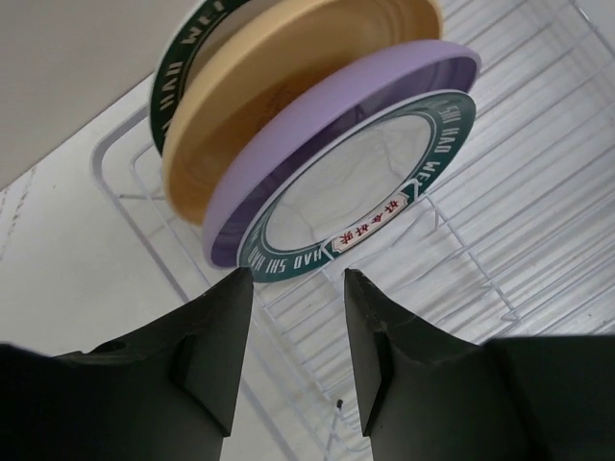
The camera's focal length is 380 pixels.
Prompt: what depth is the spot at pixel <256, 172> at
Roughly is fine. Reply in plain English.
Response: About 16 cm.

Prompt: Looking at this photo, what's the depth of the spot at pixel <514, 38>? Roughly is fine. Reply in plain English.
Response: That's 33 cm.

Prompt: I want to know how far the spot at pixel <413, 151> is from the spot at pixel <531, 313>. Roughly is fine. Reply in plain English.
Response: 19 cm or so.

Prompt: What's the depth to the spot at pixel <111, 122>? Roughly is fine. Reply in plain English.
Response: Depth: 37 cm.

